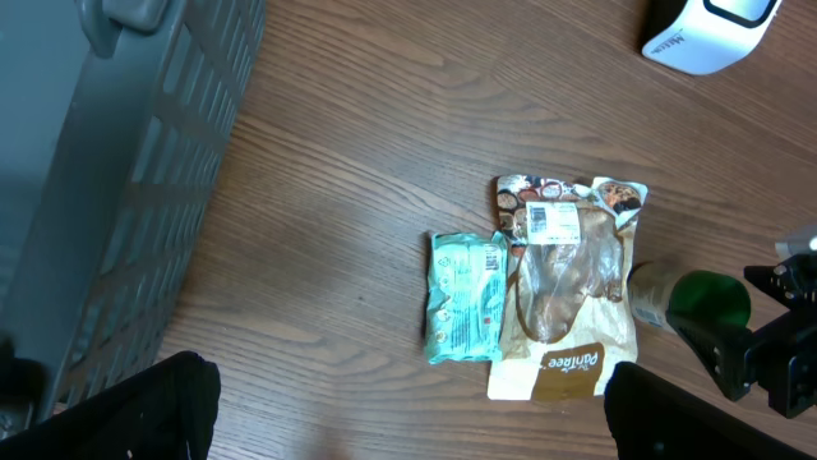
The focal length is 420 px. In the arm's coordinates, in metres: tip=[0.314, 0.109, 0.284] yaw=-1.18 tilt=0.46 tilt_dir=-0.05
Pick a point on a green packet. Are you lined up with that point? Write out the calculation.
Green packet: pixel (469, 256)
Spot straight below the gripper: (341, 254)
Error right in the image ≈ 0.115 m
Error up in the image ≈ 0.000 m
Image right, in the arm's axes = (cos(yaw), sin(yaw)) = (cos(-1.18), sin(-1.18)) = (0.381, -0.925)
Image up, in the arm's axes = (-sin(yaw), cos(yaw)) = (0.925, 0.381)
Move = error right * image right + error up * image up = 0.115 * (0.381, -0.925) + 0.000 * (0.925, 0.381) = (0.044, -0.106) m
Goal = tip + move = (0.314, 0.109) + (0.044, -0.106) = (0.358, 0.003) m
Distance to move = sqrt(0.044^2 + (-0.106)^2) = 0.115 m
Lined up (within 0.02 m)? 0.115 >= 0.02, so no
